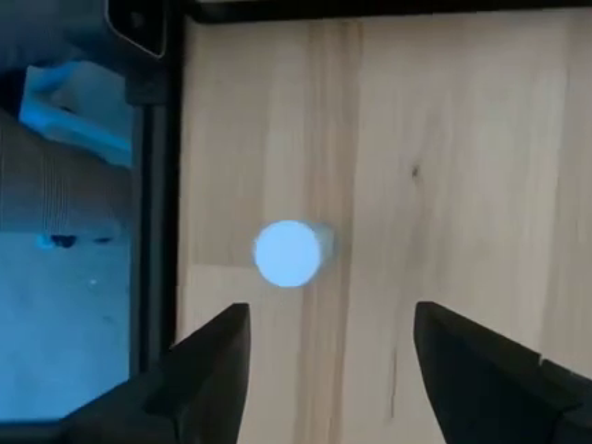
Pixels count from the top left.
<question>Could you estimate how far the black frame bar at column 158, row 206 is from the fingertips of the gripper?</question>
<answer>17 cm</answer>
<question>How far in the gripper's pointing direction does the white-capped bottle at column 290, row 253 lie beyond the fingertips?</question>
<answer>6 cm</answer>
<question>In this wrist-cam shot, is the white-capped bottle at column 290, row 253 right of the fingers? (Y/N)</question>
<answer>N</answer>
